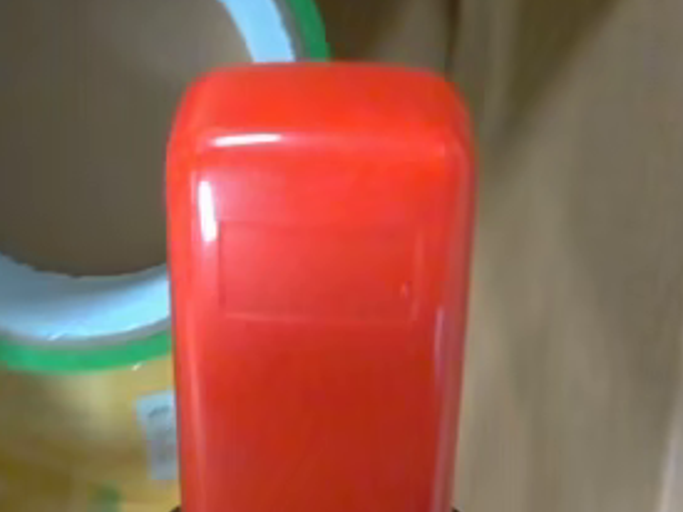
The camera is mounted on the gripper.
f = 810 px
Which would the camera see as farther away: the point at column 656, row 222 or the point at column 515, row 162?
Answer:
point at column 515, row 162
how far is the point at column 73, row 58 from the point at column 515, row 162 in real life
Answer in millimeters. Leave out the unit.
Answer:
100
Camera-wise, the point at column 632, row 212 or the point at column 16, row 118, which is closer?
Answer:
point at column 632, row 212
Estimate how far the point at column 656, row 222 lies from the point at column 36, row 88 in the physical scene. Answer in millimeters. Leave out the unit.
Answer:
133
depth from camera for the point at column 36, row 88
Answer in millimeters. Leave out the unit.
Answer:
178
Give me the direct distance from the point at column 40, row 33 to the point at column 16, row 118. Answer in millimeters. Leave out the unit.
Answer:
20
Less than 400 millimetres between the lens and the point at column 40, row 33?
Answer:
yes
